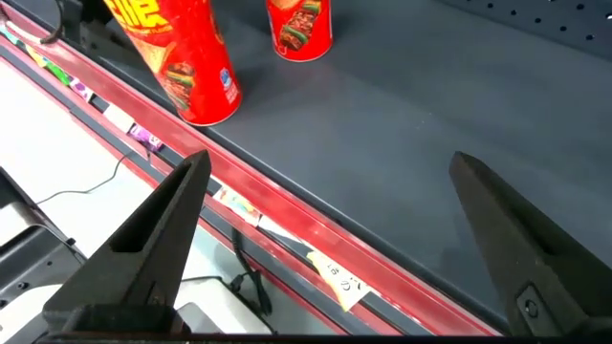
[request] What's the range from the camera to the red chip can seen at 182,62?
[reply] 0.227 m.
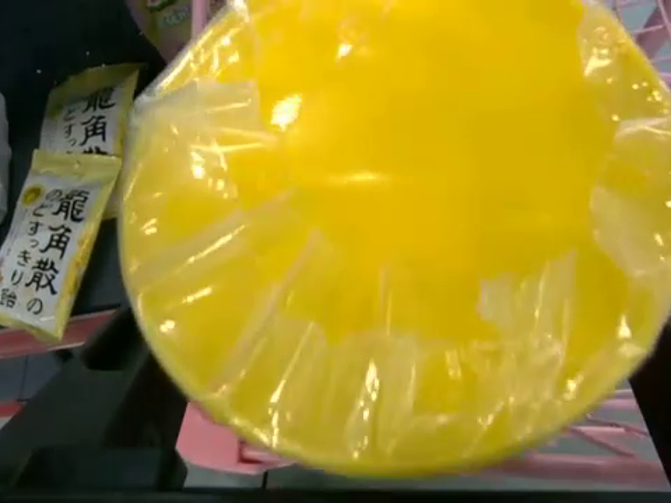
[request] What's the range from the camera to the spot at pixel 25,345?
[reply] 0.523 m.
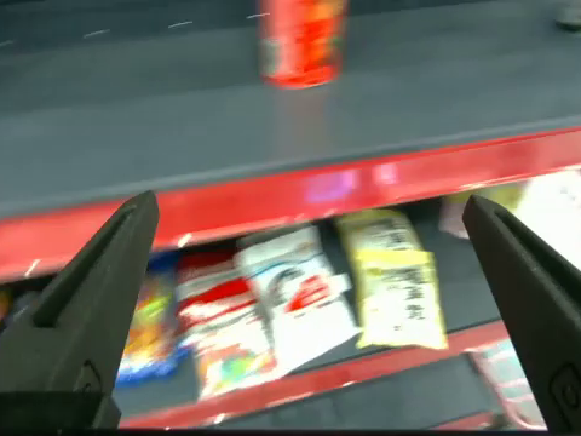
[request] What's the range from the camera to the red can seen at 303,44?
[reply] 0.368 m.
